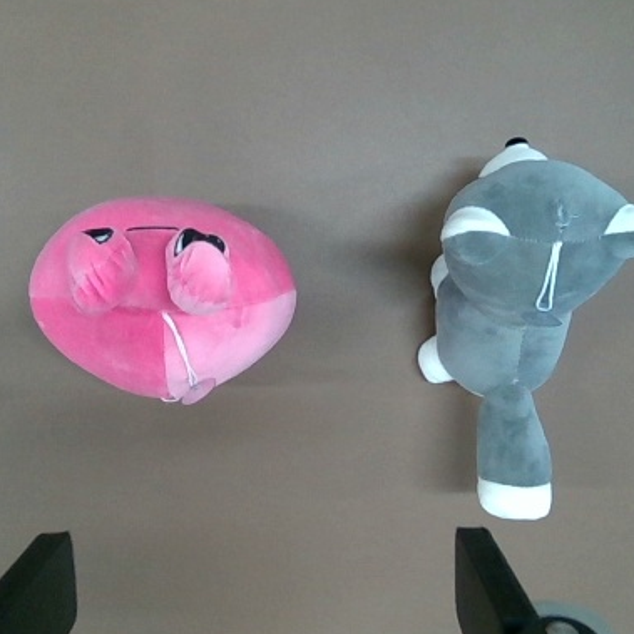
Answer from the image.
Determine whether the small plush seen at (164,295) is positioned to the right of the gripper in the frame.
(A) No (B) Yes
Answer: A
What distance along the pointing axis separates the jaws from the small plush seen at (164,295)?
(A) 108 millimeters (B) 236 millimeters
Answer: B
